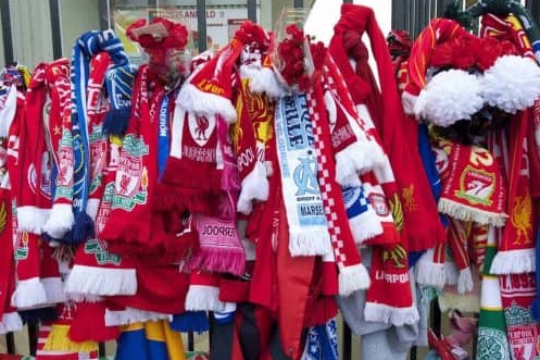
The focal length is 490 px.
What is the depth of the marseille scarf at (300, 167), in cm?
100.9
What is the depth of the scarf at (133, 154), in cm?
103.3
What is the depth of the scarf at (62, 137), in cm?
106.8
